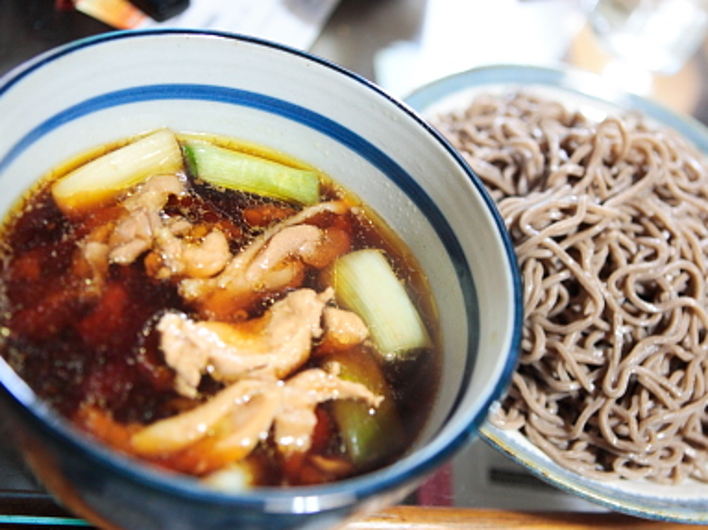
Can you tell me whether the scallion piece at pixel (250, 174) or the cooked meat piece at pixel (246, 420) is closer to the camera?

the cooked meat piece

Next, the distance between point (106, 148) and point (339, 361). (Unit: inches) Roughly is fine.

4 inches

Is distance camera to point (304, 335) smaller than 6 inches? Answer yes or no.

no

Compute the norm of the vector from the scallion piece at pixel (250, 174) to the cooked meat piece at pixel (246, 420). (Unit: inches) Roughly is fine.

3 inches

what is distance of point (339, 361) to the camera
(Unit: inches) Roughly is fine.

11 inches

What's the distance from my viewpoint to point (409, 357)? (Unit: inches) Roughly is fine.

11 inches

